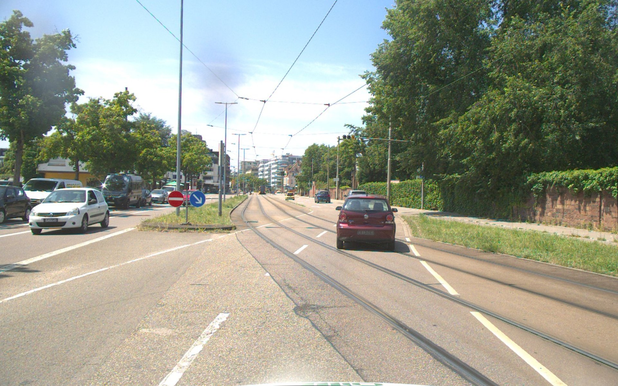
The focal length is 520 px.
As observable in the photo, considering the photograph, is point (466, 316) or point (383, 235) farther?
point (383, 235)

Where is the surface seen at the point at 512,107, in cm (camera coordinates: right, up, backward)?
(1054, 415, -2758)

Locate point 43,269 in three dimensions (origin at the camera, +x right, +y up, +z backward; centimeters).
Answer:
(-491, -137, -943)

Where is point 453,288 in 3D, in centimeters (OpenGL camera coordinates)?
(226, -152, -844)

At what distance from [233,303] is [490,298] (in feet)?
12.1

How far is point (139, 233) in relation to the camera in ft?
56.4

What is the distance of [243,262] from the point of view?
1088 cm

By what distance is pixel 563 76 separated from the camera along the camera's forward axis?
1069 inches

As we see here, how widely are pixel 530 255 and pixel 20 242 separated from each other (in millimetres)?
13091

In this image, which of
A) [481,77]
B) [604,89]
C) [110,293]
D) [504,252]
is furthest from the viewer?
[481,77]

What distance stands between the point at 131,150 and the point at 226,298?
42501mm

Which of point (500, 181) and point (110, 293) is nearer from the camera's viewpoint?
point (110, 293)

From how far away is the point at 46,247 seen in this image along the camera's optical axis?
1260 cm

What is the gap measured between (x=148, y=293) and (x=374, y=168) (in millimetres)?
61900

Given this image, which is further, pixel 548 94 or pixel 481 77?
pixel 481 77

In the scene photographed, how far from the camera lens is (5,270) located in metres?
9.08

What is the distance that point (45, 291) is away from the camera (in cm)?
737

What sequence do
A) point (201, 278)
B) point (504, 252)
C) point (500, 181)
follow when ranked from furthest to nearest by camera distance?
point (500, 181) → point (504, 252) → point (201, 278)

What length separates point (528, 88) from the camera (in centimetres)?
2728

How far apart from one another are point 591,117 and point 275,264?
2277 centimetres

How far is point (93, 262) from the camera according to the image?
10.3m

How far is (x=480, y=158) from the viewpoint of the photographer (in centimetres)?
2801

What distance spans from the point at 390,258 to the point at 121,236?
332 inches
